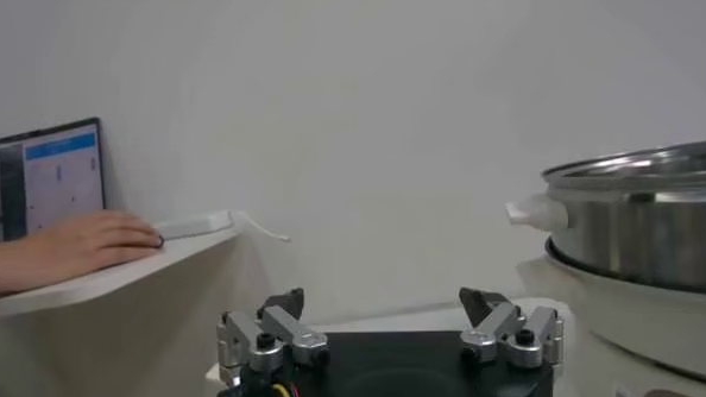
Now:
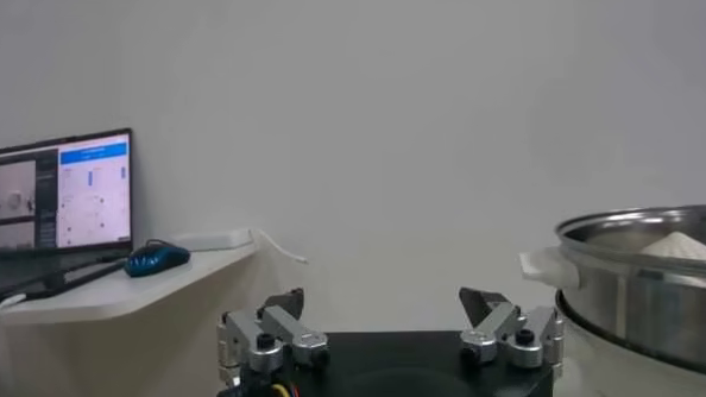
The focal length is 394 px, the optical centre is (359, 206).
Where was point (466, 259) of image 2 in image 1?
[454, 227]
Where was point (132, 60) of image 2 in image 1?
[93, 45]
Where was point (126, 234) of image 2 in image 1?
hidden
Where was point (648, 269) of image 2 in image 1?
[639, 192]
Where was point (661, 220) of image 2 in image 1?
[650, 163]
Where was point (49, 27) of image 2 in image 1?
[0, 16]
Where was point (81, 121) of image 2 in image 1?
[44, 114]
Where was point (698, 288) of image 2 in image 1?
[692, 203]
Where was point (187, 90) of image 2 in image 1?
[153, 73]
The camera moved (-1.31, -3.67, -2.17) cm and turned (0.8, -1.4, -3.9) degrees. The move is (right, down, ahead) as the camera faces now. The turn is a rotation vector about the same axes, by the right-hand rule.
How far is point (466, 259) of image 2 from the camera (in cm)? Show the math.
Match in image 1: (454, 227)
Lens distortion: small
With the camera's turn undone = (454, 227) rotated by (-0.8, 1.4, 3.9) degrees = (462, 239)
Parallax in y = 239 - 259 = -20 px
Pixels from centre = 239 - 206 = 33 px
Depth = (focal length × move down - pixels from centre × move ahead) / parallax = (394 × (-3.67) - 33 × (-2.17)) / (-20) = (-1445.98 - (-71.61)) / (-20) = -1374.37 / (-20) = 68.7 cm
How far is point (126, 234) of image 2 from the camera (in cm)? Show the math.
Match in image 1: hidden, so can't triangulate
Depth ≈ 76.4 cm
